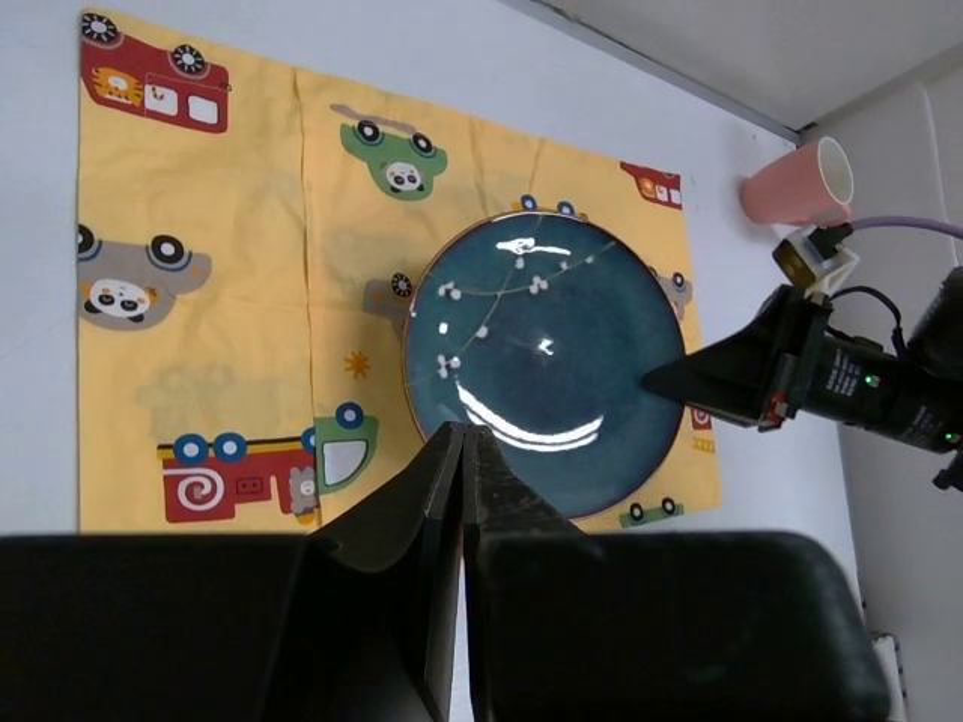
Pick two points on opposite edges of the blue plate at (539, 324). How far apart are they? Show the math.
True size: about 21.6 cm
Opposite edges: (422, 282), (678, 425)
Size in pixels = sqrt((678 - 422)^2 + (425 - 282)^2) = 293 px
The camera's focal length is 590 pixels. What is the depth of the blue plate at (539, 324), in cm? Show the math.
Depth = focal length * true size / size in pixels = 590 * 21.6 / 293 = 43.5 cm
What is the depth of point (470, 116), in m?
0.506
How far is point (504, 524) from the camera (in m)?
0.082
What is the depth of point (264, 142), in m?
0.396
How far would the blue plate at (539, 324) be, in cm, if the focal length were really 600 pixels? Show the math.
Depth = focal length * true size / size in pixels = 600 * 21.6 / 293 = 44.2 cm
